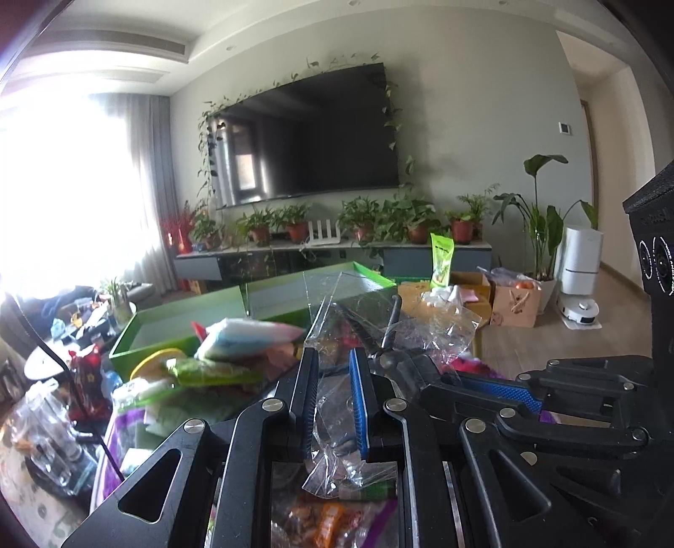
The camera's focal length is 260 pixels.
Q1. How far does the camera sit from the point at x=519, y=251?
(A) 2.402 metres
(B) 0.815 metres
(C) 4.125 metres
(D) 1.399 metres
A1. D

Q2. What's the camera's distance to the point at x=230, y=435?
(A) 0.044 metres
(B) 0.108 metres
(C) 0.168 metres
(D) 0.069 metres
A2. D

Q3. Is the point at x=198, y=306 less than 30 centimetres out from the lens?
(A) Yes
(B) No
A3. B

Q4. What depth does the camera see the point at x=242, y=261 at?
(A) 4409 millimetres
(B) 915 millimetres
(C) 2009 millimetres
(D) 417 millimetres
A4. C

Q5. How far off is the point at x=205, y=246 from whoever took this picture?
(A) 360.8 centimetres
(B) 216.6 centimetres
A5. B

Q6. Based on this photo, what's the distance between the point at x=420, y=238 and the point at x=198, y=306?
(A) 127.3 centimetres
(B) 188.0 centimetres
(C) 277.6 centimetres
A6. A

